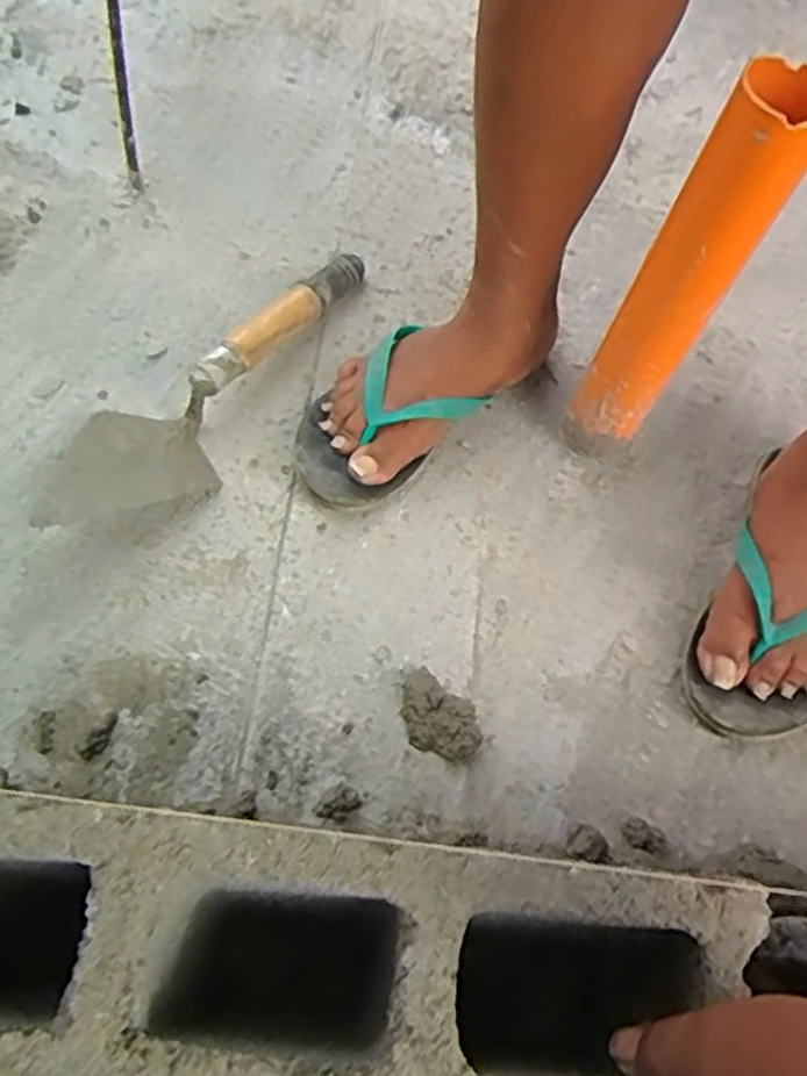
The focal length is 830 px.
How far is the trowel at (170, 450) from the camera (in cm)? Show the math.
Opposite edges: (41, 492), (361, 283)
Actual span ≈ 31.0 cm
Apparent span = √((361 - 41)² + (492 - 283)²) = 382 px
Depth = focal length · actual span / apparent span = 830 · 31.0 / 382 = 67.4 cm
